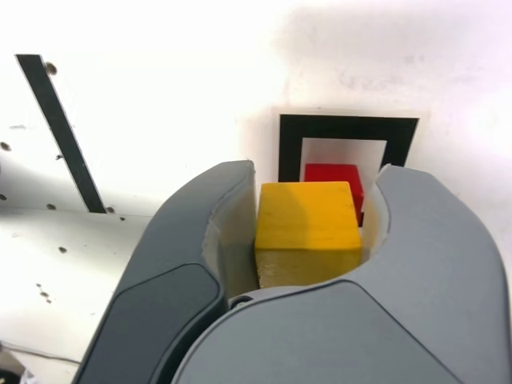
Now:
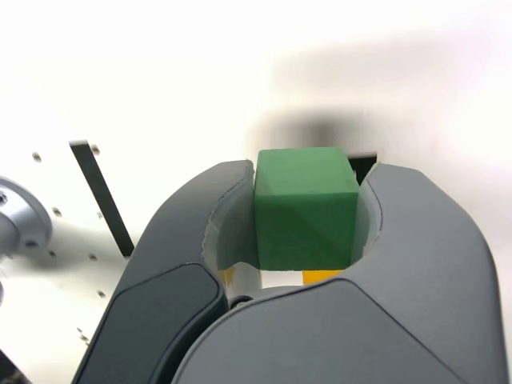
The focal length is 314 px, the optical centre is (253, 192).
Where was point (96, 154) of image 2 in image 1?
[52, 73]
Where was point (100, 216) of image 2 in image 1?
[59, 157]
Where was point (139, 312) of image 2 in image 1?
on the gripper
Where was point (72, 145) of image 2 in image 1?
[18, 55]
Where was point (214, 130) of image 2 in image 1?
[211, 59]
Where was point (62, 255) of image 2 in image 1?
[13, 200]
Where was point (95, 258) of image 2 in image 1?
[54, 208]
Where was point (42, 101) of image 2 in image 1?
out of view
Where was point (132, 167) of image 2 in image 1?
[100, 99]
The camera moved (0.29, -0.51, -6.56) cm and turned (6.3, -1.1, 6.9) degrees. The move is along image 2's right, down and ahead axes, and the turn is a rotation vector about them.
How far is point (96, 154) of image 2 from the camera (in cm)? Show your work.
Match in image 1: (52, 73)
Lens distortion: small
With the camera's turn undone = (52, 73) rotated by (-6.3, 1.1, -6.9) degrees = (56, 135)
Shift in x = 56 − 96 = -40 px
Pixels from centre = 56 − 253 = -197 px
Depth = (focal length × move right − pixels from centre × move ahead) ÷ shift = (314 × 0.29 − (-197) × (-6.56)) ÷ (-40) = (91.06 − 1292.32) ÷ (-40) = -1201.26 ÷ (-40) = 30.0 cm
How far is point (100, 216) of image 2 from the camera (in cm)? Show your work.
Match in image 1: (59, 157)
Lens distortion: small
With the camera's turn undone = (59, 157) rotated by (-6.3, 1.1, -6.9) degrees = (67, 215)
Shift in x = 67 − 100 = -33 px
Pixels from centre = 67 − 253 = -186 px
Depth = (focal length × move right − pixels from centre × move ahead) ÷ shift = (314 × 0.29 − (-186) × (-6.56)) ÷ (-33) = (91.06 − 1220.16) ÷ (-33) = -1129.1 ÷ (-33) = 34.2 cm
